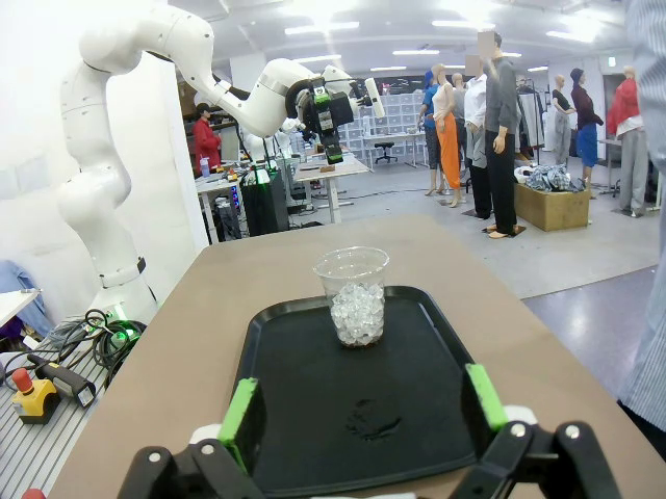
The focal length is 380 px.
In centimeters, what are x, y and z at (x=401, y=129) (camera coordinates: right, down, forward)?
(117.8, -207.2, 562.1)

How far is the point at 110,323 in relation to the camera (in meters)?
0.738

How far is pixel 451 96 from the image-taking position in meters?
3.699

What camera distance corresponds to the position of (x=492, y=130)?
110.99 inches

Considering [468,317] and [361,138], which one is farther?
[361,138]

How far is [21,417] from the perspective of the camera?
0.514m

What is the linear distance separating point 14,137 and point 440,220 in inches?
148.88

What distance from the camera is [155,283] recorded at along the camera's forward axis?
191.7 centimetres

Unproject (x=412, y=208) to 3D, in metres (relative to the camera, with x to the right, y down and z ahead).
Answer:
(0.992, -0.610, 4.236)

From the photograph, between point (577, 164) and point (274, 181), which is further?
point (577, 164)

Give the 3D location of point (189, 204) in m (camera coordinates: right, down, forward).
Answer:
(-0.713, -0.301, 1.891)

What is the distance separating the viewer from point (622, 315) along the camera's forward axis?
1.760 metres

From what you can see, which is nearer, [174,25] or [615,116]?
[174,25]

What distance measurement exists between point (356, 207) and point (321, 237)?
372.5 cm

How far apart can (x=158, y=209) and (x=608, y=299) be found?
2.702 meters

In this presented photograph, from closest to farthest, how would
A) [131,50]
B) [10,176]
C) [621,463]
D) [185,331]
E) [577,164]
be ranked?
[621,463]
[185,331]
[131,50]
[10,176]
[577,164]

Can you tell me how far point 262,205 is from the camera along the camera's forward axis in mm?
3023

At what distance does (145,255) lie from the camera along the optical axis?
1.858 metres

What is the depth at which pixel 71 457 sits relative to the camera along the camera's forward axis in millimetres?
310

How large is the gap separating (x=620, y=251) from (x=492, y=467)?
3.398 meters

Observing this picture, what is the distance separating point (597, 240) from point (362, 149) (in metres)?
3.795

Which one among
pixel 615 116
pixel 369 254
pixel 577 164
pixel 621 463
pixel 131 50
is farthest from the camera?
pixel 577 164

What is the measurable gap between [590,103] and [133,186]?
446.7 cm
